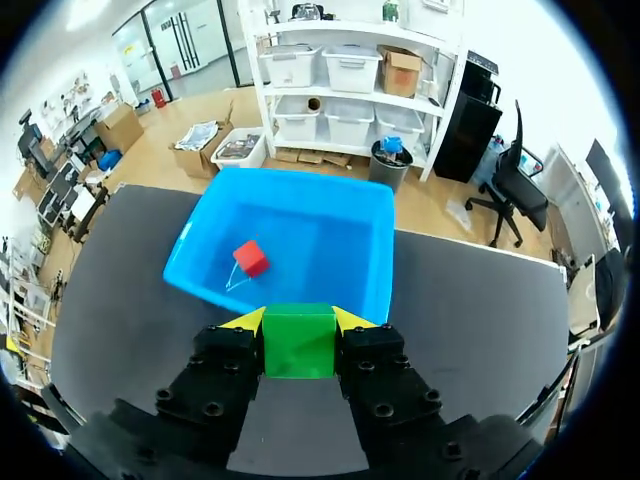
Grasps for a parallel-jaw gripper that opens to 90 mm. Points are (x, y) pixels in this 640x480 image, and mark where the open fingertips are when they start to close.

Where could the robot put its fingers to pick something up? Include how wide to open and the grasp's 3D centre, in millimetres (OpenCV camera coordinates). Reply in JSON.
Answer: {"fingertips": [[237, 276], [271, 251]], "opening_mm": 52, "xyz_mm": [-66, 37, 254]}

